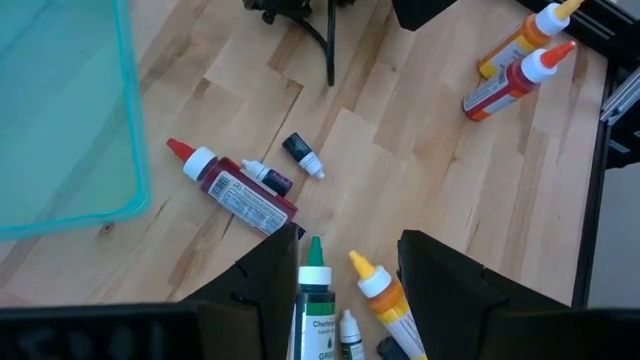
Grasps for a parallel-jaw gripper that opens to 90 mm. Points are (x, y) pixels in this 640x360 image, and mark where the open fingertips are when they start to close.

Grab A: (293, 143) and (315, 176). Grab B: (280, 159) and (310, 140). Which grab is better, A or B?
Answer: B

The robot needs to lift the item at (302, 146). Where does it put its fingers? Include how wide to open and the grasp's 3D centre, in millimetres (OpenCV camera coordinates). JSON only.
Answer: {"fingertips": [[289, 172], [318, 147]], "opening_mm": 38, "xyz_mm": [-18, -22, 308]}

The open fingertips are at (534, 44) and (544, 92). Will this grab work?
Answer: Yes

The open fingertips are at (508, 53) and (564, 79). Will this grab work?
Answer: Yes

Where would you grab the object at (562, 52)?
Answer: [[510, 54], [562, 81]]

